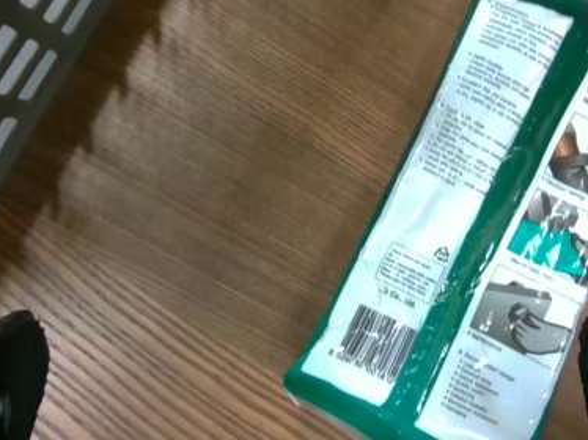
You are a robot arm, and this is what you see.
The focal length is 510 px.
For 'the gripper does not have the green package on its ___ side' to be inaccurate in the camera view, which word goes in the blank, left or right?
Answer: Right
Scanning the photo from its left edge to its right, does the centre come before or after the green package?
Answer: Before
